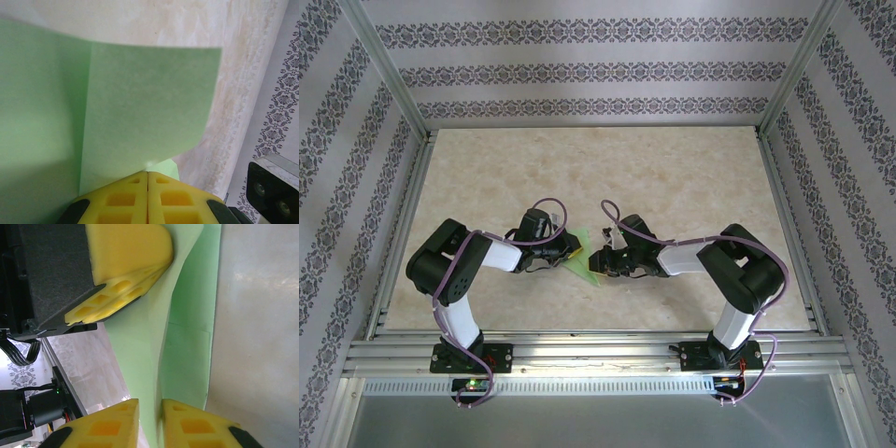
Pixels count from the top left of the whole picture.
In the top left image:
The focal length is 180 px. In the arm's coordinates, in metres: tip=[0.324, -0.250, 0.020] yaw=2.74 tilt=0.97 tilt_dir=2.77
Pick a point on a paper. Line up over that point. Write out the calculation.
Paper: at (145, 102)
Going straight down, the gripper lands at: (138, 175)
Error right in the image ≈ -0.005 m (measured parallel to the ground, though from here the point appears right of the landing spot)
Error up in the image ≈ 0.045 m
Image right, in the arm's axes = (cos(yaw), sin(yaw)) = (cos(2.74), sin(2.74)) = (-0.920, 0.391)
Image up, in the arm's axes = (-sin(yaw), cos(yaw)) = (-0.391, -0.920)
Move = error right × image right + error up × image up = -0.005 × (-0.920, 0.391) + 0.045 × (-0.391, -0.920) = (-0.013, -0.043) m
New position = tip + move = (0.324, -0.250) + (-0.013, -0.043) = (0.311, -0.293) m
Length of the move = √((-0.013)² + (-0.043)²) = 0.045 m
Lined up already (within 0.02 m)? 0.045 ≥ 0.02, so no
